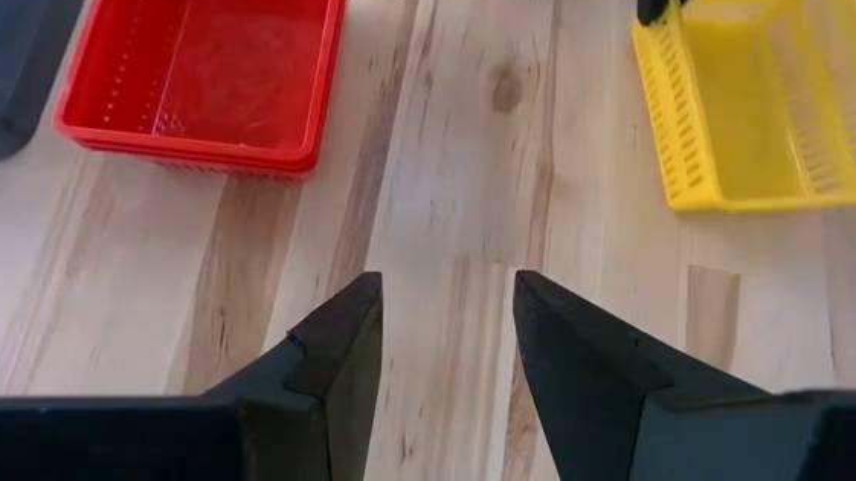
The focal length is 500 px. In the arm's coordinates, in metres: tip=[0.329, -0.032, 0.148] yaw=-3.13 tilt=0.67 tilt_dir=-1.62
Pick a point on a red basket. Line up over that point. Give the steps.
Red basket: at (197, 86)
Spot straight below the gripper: (414, 342)
Gap right in the image ≈ -0.128 m
Gap up in the image ≈ 0.144 m
Image right, in the arm's axes = (cos(yaw), sin(yaw)) = (cos(-3.13), sin(-3.13)) = (-1.000, -0.012)
Image up, in the arm's axes = (-sin(yaw), cos(yaw)) = (0.012, -1.000)
Move = gap right * image right + gap up * image up = -0.128 * (-1.000, -0.012) + 0.144 * (0.012, -1.000) = (0.130, -0.142) m
New position = tip + move = (0.329, -0.032) + (0.130, -0.142) = (0.459, -0.174) m
Length of the move = sqrt(0.130^2 + (-0.142)^2) = 0.193 m
Lined up to begin with (within 0.02 m)? 0.193 >= 0.02, so no
